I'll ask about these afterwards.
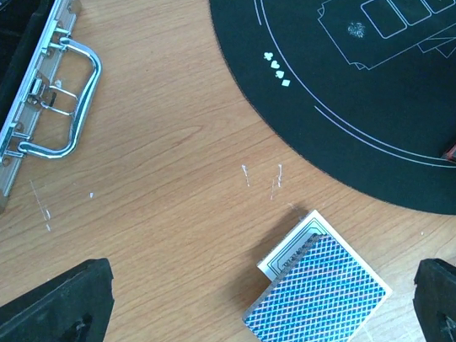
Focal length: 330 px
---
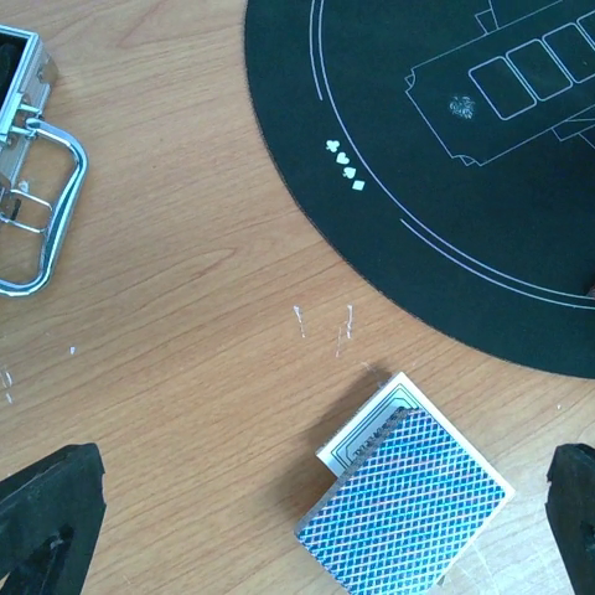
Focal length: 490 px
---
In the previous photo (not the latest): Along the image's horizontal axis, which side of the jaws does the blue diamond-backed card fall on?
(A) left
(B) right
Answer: (B) right
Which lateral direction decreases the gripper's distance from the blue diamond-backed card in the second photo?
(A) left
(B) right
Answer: (B) right
